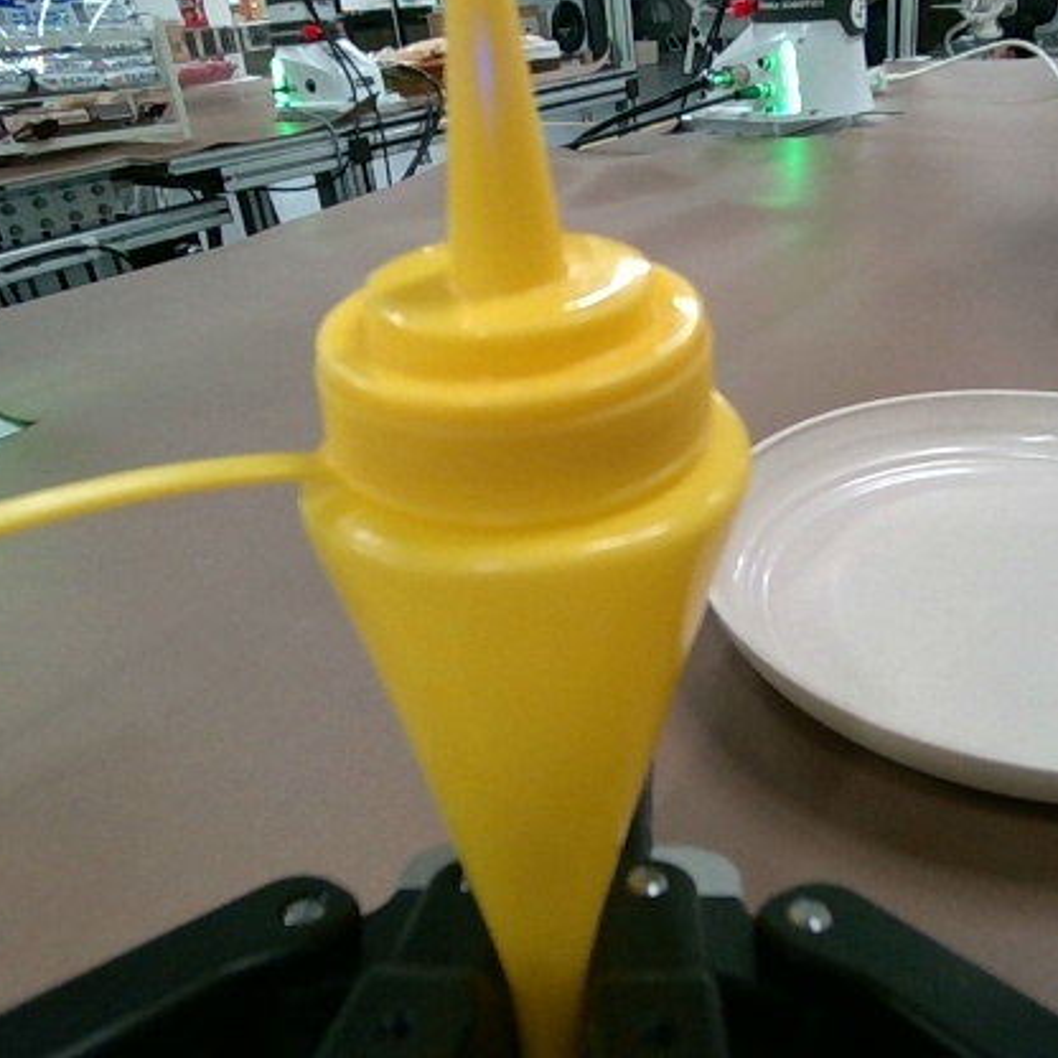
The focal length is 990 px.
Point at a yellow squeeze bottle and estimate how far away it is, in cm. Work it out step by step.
Location: (517, 504)
Opposite edges: (324, 446), (715, 559)
Apparent size = sqrt((715 - 324)**2 + (559 - 446)**2) = 407 px
Physical size ~ 3.9 cm
Distance = focal length * physical size / apparent size = 990 * 3.9 / 407 = 9.5 cm
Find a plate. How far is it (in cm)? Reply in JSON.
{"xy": [1054, 598], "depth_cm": 28.6}
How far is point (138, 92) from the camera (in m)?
1.400
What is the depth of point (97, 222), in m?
1.352
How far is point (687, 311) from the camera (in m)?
0.098
